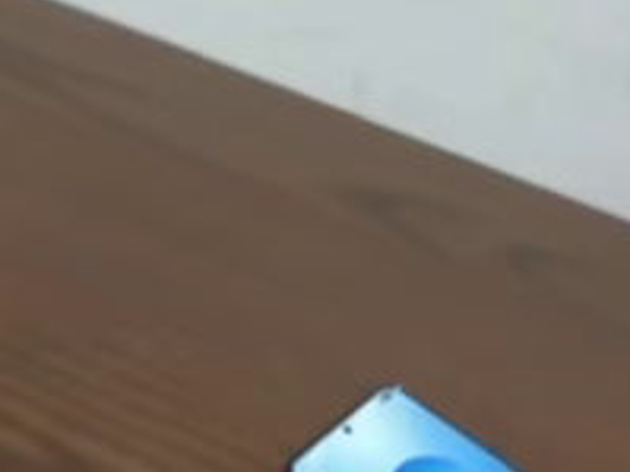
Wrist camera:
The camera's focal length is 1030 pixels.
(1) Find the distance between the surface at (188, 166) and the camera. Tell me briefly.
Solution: The depth of the surface at (188, 166) is 50.8 cm.
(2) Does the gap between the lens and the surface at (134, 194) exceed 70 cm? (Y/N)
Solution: N
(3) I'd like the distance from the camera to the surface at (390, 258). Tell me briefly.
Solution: The surface at (390, 258) has a depth from the camera of 49.4 cm.
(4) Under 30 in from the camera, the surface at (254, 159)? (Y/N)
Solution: Y
